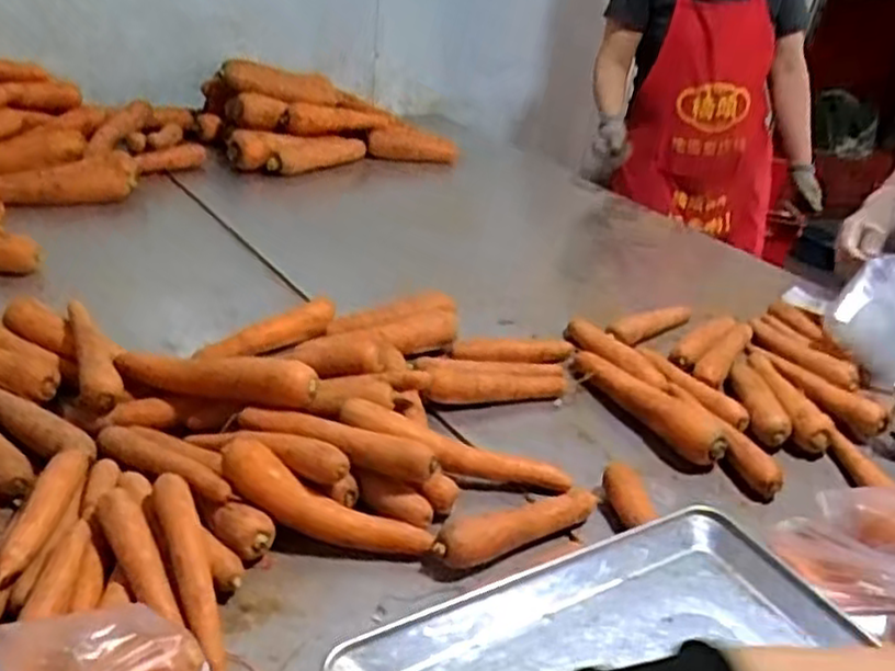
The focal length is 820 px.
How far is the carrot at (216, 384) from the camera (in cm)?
81.7
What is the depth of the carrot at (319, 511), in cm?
71.7
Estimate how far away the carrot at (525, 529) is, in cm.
73.4
